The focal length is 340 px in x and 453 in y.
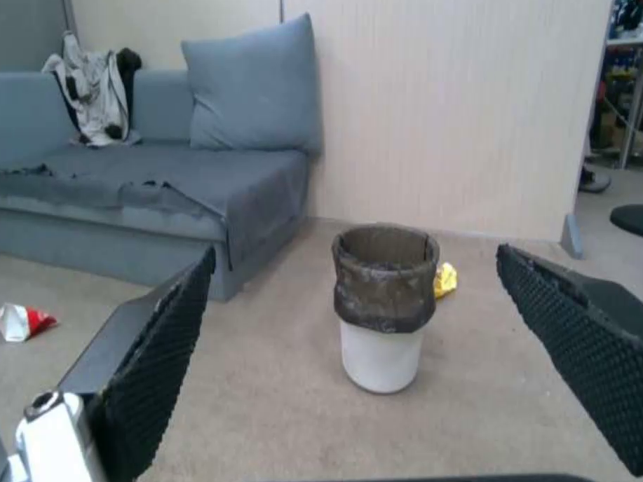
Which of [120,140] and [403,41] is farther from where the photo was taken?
[120,140]

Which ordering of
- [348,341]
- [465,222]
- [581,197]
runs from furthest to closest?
[581,197]
[465,222]
[348,341]

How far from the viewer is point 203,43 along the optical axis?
5.418ft

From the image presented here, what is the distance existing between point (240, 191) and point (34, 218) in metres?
0.88

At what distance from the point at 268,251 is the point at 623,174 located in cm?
276.8

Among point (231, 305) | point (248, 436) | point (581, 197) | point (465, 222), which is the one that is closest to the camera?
point (248, 436)

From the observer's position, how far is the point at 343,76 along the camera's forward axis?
1.63m

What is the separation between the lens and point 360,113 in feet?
5.43

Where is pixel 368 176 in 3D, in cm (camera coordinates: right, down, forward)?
(23.3, -23.7, 172.8)

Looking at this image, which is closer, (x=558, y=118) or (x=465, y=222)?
(x=558, y=118)

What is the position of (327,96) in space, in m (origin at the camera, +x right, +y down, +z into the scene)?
(0.027, -0.521, 1.678)

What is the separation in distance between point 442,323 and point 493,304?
220 mm

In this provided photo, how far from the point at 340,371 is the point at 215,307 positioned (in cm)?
47.7

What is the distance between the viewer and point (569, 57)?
1.33 meters

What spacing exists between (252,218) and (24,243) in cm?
99.7

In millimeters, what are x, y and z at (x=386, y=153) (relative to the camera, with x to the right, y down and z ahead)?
(310, -315, 1669)

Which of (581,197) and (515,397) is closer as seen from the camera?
(515,397)

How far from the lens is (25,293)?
119.1 cm

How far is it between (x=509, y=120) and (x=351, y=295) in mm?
1122

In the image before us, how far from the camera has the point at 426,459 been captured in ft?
2.24

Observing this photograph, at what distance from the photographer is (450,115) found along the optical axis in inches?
60.39

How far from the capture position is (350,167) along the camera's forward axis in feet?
5.72

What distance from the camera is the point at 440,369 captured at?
89.8cm
